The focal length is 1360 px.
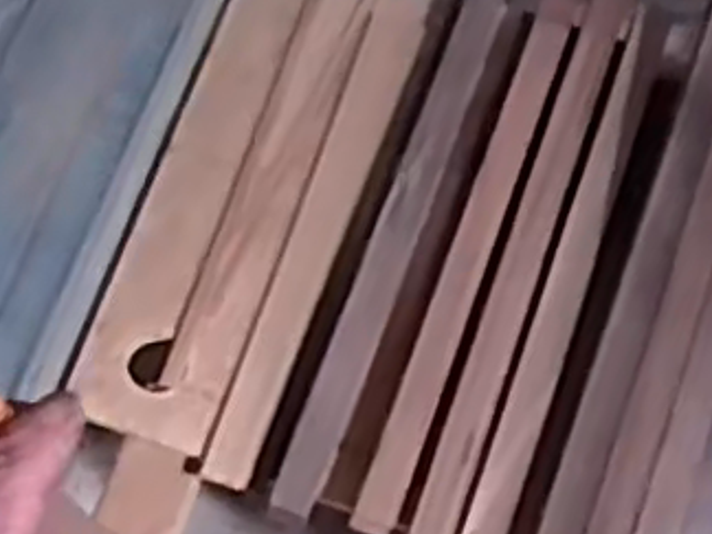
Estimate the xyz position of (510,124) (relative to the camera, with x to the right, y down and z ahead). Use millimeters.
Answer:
(118, -109, 1050)

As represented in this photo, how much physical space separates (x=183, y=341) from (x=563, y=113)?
1.119 ft

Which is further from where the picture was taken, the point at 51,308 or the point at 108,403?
the point at 108,403

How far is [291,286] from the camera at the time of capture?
3.275ft

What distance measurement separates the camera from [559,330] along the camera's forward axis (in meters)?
0.96

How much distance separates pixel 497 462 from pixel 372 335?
12.9 centimetres

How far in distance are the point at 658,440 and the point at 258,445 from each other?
0.897 feet

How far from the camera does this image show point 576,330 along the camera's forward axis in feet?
3.16

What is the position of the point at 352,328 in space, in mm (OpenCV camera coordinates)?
(-3, 44, 975)

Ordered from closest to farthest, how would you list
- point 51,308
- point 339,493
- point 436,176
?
point 51,308, point 339,493, point 436,176

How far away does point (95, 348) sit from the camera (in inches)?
37.90

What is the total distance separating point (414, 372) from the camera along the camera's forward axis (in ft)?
3.12

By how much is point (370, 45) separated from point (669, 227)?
28.0 cm

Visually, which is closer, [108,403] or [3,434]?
[3,434]

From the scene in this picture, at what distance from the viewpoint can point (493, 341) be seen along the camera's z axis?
96.3 cm

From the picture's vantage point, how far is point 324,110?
106.1cm

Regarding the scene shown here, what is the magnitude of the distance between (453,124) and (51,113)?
0.63 meters

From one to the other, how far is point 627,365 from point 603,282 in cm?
6.8

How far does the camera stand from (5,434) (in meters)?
0.34

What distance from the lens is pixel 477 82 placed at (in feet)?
3.49

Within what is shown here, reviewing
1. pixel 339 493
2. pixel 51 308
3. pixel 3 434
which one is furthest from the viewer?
pixel 339 493

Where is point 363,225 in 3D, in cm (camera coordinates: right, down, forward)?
(0.5, -3.1, 100.8)
